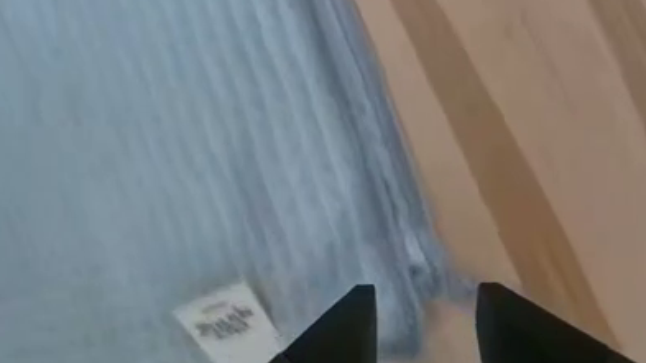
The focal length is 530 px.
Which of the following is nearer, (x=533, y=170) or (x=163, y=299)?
(x=533, y=170)

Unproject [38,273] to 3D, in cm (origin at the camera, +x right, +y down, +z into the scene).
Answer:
(-10.2, 3.4, 20.1)

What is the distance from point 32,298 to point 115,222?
4.8 cm

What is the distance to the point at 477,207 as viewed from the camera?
0.144 m

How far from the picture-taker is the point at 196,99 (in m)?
0.175

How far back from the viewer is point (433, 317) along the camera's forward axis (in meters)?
0.150

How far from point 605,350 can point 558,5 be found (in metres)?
0.099

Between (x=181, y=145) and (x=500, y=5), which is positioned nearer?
(x=500, y=5)

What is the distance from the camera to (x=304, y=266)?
165mm

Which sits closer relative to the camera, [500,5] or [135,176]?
[500,5]

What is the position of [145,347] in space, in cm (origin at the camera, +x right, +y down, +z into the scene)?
(-6.1, 5.7, 18.7)

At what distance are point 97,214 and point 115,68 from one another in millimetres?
50

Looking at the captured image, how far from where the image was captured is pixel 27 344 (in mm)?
205

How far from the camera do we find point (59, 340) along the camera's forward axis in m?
0.200

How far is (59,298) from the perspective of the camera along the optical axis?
199 millimetres

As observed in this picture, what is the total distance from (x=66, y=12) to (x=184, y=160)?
2.56 inches

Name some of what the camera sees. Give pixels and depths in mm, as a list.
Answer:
- towel (94, 163): 190 mm

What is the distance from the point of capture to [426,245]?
0.150 metres
